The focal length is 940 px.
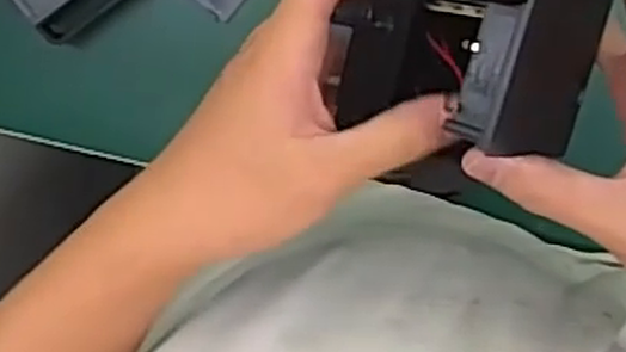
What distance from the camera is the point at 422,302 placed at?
1.227 feet

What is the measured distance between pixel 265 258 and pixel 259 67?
107mm

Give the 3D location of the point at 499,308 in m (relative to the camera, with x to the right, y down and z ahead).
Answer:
(0.075, 0.053, 0.379)

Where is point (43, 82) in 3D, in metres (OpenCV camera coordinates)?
(-0.156, -0.056, 0.574)

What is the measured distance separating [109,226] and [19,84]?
257mm

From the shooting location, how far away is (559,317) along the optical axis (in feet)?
1.25

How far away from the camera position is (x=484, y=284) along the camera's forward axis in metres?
0.39

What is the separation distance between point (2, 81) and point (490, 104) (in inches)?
14.24

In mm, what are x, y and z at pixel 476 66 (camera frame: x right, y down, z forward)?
(54, -36, 308)

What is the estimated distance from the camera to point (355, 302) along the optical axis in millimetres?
374

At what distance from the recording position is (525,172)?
12.45 inches

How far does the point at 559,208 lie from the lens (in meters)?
0.32

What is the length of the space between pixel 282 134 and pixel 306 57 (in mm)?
28

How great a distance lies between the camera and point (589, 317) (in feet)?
1.28

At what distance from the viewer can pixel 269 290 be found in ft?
1.27

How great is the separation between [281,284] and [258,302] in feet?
0.05

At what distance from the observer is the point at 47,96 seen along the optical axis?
575 millimetres

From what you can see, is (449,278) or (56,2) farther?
(56,2)

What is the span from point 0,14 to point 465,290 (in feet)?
1.10
